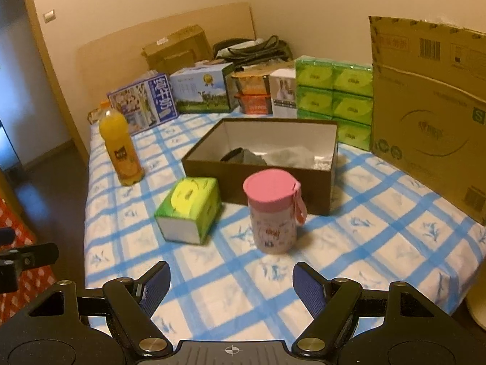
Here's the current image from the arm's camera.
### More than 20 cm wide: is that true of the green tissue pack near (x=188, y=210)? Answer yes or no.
No

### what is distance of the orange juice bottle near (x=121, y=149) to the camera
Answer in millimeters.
Roughly 744 mm from the viewpoint.

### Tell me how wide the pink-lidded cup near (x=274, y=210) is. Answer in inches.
That'd be about 3.9 in.

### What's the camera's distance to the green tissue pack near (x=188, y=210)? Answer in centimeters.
Roughly 53.2 cm.

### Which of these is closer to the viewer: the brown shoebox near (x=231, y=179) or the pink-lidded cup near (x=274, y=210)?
It's the pink-lidded cup.

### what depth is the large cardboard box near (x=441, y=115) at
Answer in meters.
Estimated at 0.429 m.

